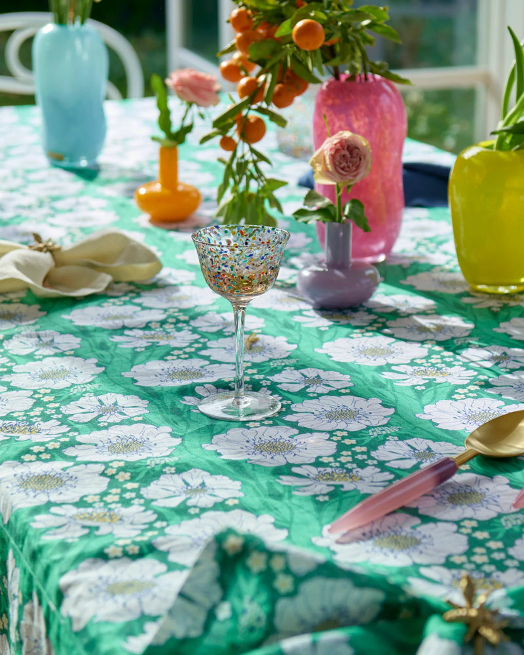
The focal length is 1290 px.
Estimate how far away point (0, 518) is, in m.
1.214
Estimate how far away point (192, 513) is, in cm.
117.9
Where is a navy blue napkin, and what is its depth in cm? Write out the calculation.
Location: (415, 184)
Opposite edges: (299, 179), (447, 185)
Size in the image = √((447 − 299)² + (185 − 179)²) = 148 px
Actual size ≈ 23.1 cm
Distance = focal length × actual size / size in the image = 1290 × 23.1 / 148 = 201.3 cm
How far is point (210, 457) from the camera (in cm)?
125.4
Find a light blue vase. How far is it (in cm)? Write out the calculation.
Location: (71, 92)
Opposite edges: (67, 25), (76, 166)
Size in the image = √((76 − 67)² + (166 − 25)²) = 141 px
Actual size ≈ 23.5 cm
Distance = focal length × actual size / size in the image = 1290 × 23.5 / 141 = 215.0 cm
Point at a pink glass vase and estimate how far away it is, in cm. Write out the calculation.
Location: (386, 145)
Opposite edges: (357, 76), (382, 260)
Size in the image = √((382 − 357)² + (260 − 76)²) = 186 px
Actual size ≈ 24.1 cm
Distance = focal length × actual size / size in the image = 1290 × 24.1 / 186 = 167.1 cm
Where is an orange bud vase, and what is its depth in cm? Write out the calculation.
Location: (168, 191)
Opposite edges: (167, 146), (168, 222)
Size in the image = √((168 − 167)² + (222 − 146)²) = 76 px
Actual size ≈ 11.2 cm
Distance = focal length × actual size / size in the image = 1290 × 11.2 / 76 = 190.1 cm
